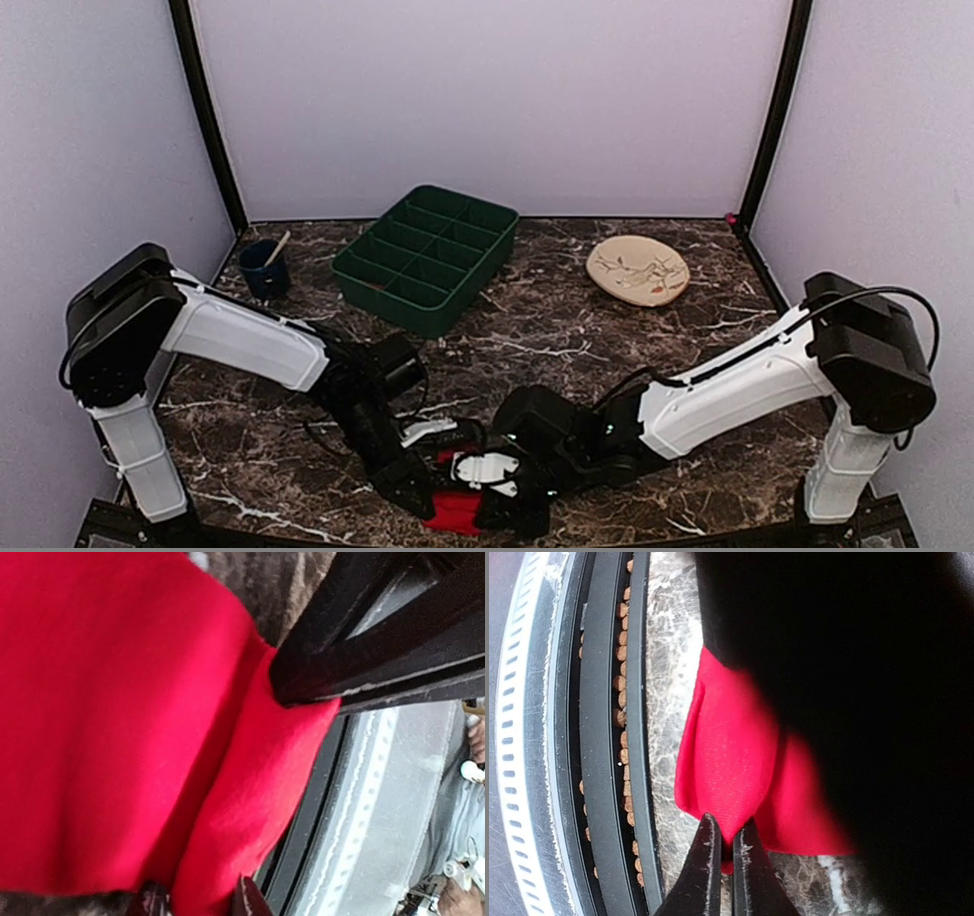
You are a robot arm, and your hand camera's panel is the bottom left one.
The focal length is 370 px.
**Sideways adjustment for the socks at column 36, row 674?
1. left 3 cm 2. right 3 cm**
1.

